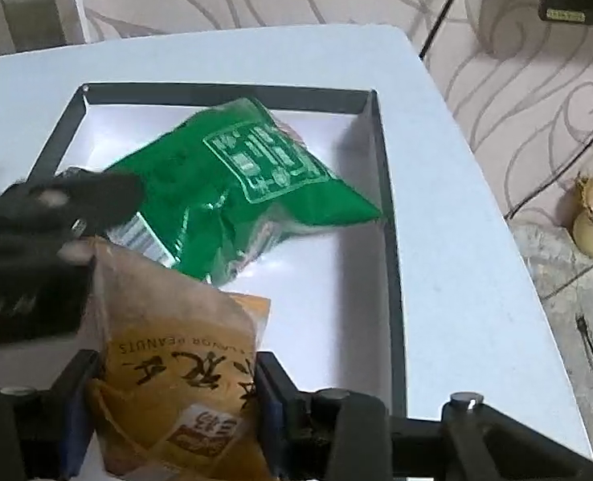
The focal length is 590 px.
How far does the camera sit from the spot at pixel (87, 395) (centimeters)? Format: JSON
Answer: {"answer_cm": 11.5}
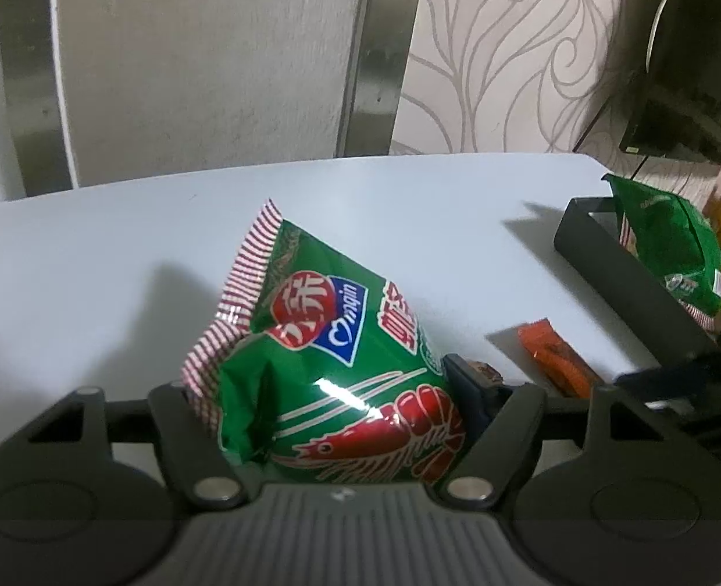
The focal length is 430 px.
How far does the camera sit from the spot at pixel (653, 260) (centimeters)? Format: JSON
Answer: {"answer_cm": 26.3}
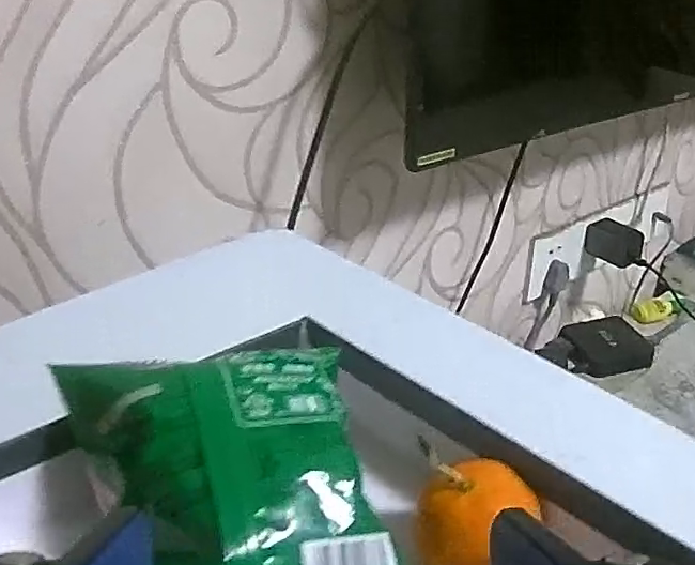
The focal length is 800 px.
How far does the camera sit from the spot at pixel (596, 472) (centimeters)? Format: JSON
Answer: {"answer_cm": 31.3}
